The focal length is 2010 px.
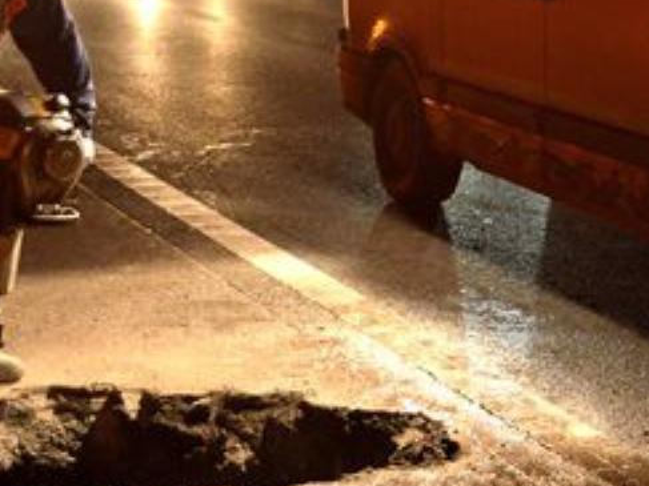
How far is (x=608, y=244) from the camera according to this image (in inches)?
351

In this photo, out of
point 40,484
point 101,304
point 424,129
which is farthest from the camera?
point 424,129

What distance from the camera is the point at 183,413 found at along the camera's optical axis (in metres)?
6.02

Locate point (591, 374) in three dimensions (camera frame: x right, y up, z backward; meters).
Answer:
(0.89, -0.44, -6.74)

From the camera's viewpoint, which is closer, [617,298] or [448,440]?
[448,440]

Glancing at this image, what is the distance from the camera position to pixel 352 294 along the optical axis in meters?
7.72

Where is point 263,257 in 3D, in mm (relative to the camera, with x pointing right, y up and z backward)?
(-256, -61, -8390)

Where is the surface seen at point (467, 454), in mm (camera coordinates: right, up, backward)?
(403, -599, -5671)

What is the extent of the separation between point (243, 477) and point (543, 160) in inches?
112

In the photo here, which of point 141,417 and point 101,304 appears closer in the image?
point 141,417

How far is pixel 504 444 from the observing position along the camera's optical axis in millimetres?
5786

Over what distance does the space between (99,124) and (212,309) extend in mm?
5217

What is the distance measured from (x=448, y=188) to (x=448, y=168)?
0.13 meters

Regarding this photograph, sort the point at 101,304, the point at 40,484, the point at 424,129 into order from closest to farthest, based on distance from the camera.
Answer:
the point at 40,484, the point at 101,304, the point at 424,129

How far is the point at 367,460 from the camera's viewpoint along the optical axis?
5899mm

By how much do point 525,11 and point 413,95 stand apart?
133 centimetres

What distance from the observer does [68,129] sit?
5644 mm

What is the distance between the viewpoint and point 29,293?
7688 millimetres

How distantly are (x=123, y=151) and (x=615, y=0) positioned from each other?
182 inches

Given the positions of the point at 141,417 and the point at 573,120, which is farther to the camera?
the point at 573,120

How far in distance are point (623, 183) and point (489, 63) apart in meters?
1.19

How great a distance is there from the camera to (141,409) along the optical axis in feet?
19.8

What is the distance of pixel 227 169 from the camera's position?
425 inches
